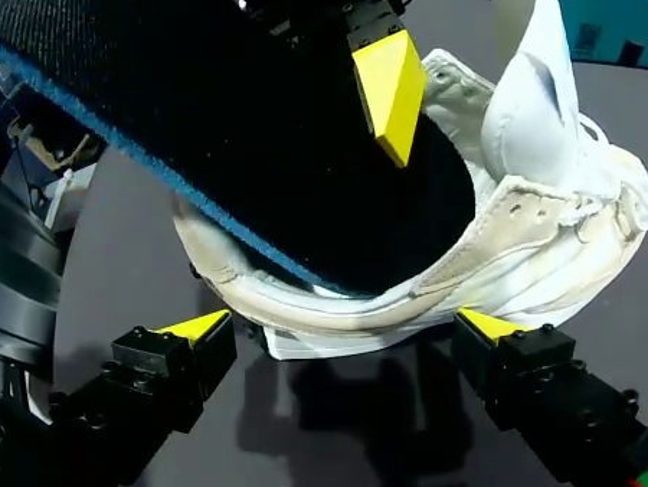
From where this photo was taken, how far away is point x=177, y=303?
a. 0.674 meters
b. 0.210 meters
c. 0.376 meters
b
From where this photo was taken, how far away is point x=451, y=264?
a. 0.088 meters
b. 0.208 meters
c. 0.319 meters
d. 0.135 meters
a
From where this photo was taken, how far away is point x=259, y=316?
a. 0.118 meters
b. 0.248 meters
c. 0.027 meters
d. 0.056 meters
a
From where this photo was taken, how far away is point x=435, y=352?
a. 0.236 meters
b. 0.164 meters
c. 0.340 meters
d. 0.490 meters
b
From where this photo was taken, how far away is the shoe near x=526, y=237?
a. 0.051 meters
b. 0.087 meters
b
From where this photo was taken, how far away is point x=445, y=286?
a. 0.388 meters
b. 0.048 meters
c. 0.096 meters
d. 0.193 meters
c
